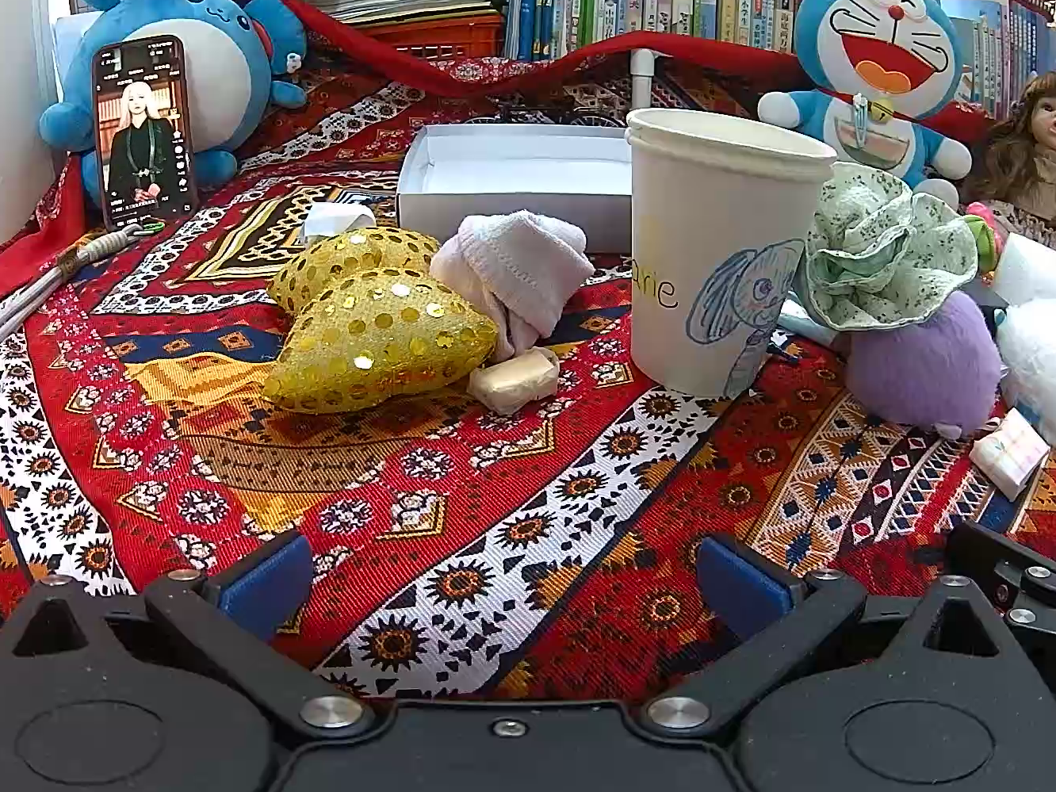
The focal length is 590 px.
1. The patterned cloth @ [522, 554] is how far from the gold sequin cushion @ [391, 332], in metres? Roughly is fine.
~0.08m
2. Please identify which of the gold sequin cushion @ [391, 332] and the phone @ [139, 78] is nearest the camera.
The gold sequin cushion is the nearer one.
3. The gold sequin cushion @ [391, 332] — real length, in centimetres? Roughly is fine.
That's around 7cm.
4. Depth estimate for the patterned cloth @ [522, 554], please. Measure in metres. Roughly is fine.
It's 0.15m away.
